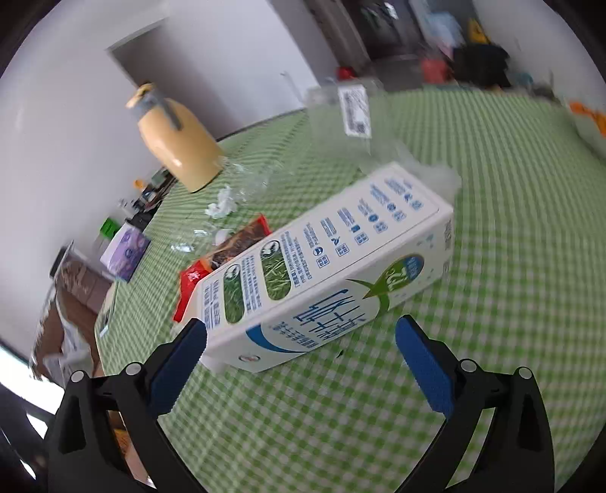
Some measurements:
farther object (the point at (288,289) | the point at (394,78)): point at (394,78)
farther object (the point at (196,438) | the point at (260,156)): point at (260,156)
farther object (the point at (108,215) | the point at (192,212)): point at (108,215)
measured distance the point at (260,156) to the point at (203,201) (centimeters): 15.7
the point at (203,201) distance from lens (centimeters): 47.5
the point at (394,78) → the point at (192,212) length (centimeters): 323.3
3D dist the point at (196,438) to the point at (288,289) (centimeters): 20.9
